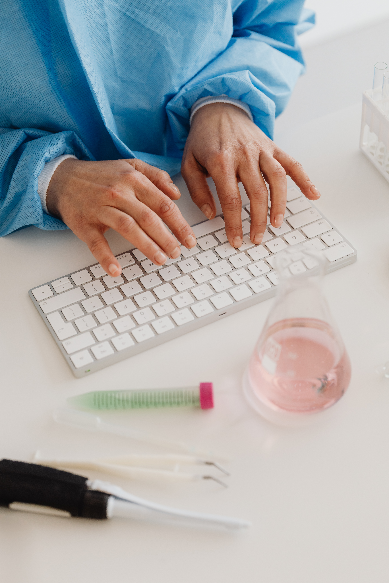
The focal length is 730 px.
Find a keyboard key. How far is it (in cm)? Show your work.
Position in the image: (62, 300)
Opposite edges: (41, 308), (83, 292)
Span in pixels = √((83 - 41)² + (308 - 292)²) = 45 px
True span ≈ 4.0 cm
Depth = focal length · true span / span in pixels = 730 · 4.0 / 45 = 64.9 cm
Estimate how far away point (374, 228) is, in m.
0.71
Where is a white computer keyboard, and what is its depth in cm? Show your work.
Position in the image: (178, 287)
Opposite edges: (52, 333), (334, 228)
Span in pixels = √((334 - 52)² + (333 - 228)²) = 301 px
True span ≈ 27.1 cm
Depth = focal length · true span / span in pixels = 730 · 27.1 / 301 = 65.7 cm
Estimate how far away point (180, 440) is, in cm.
57.5
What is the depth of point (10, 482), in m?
0.54
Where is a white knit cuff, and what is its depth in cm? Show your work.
Position in the image: (219, 101)
Opposite edges: (192, 105), (248, 105)
Span in pixels = 248 - 192 = 56 px
True span ≈ 6.0 cm
Depth = focal length · true span / span in pixels = 730 · 6.0 / 56 = 78.2 cm
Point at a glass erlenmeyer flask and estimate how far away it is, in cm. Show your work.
Position in the image: (297, 344)
Opposite edges: (293, 415), (305, 248)
Span in pixels = √((305 - 293)² + (415 - 248)²) = 167 px
True span ≈ 13.1 cm
Depth = focal length · true span / span in pixels = 730 · 13.1 / 167 = 57.3 cm
